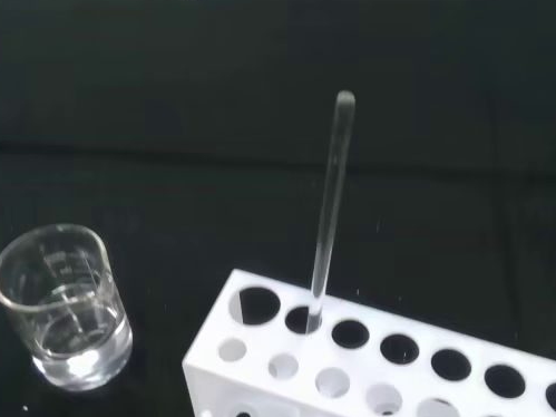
Q1. Could you estimate how far the white test tube rack at (399, 378) is from the camera, in millimeters? Digits only.
A1. 366

Q2. I'd like to know the distance between point (374, 119) and the white test tube rack at (399, 378). (in millimeters) Digits only.
A2. 344

Q3. Judge whether point (175, 270) lies more than 1000 mm away from the camera.
A3. Nope

Q4. the depth at point (177, 186), in millimeters? Digits only.
A4. 603

Q5. Between point (168, 243) and point (327, 216), which is at greater depth?
A5. point (168, 243)

Q6. depth from camera for point (540, 74)
(in millimeters) Digits only.
A6. 702

